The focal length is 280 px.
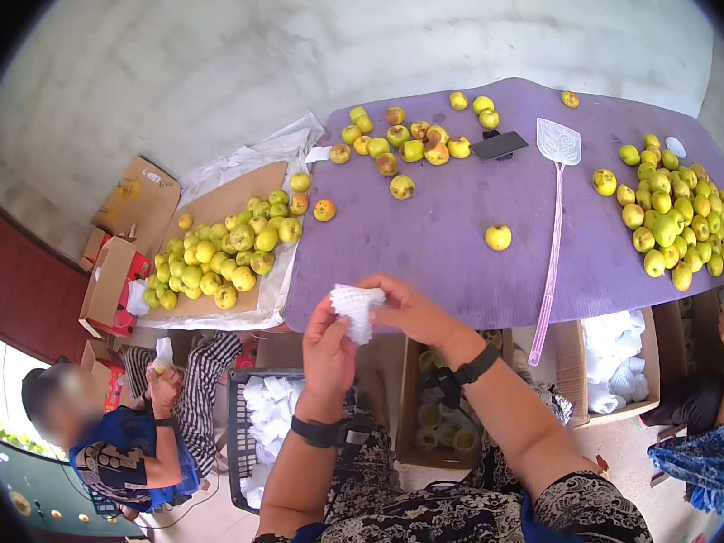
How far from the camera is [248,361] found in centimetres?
104.8

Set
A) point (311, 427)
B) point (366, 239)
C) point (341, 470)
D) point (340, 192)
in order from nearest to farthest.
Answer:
point (311, 427) < point (341, 470) < point (366, 239) < point (340, 192)

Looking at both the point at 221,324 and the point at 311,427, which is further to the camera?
the point at 221,324

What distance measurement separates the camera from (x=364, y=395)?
82.9 centimetres

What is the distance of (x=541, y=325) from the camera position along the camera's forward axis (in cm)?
41.5

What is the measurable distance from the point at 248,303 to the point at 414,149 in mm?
604

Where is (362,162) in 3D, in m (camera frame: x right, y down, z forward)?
(0.001, -0.320, 0.776)

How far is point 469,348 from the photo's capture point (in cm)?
32.7

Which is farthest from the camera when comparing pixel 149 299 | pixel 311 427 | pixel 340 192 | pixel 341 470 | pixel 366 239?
pixel 149 299

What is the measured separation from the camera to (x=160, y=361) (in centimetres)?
68.0

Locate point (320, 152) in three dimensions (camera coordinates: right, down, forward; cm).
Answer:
(-13.7, -39.0, 84.5)

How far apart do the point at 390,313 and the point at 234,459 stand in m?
0.754

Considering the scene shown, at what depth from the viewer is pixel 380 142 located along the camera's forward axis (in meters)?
0.711

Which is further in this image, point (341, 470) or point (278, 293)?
point (278, 293)

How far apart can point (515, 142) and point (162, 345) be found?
120.7 centimetres

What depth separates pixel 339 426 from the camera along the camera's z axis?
12.95 inches

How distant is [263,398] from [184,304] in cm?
41.3

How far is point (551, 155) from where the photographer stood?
1.864 feet

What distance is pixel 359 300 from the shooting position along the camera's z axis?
0.326 m

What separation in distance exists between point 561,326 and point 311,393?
0.701 meters

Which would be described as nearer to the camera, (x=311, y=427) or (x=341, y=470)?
(x=311, y=427)

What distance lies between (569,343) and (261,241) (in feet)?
2.798

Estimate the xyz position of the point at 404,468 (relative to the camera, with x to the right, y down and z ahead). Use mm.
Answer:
(133, 637, 730)
